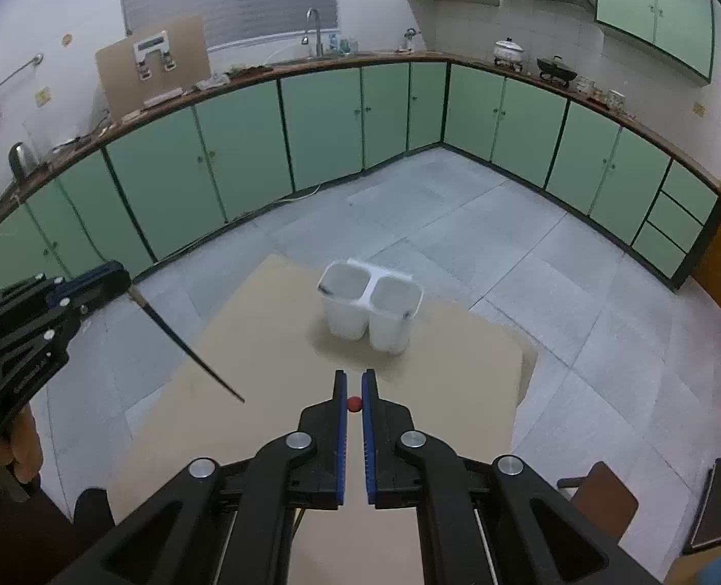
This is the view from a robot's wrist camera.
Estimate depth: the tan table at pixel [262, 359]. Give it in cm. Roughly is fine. 52cm
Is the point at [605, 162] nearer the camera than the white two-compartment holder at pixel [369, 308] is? No
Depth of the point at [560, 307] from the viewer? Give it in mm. 1228mm
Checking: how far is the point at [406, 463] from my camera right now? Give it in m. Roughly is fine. 0.07m
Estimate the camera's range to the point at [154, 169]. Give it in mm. 1108mm
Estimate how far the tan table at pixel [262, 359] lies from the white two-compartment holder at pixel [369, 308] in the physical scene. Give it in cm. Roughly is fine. 22cm
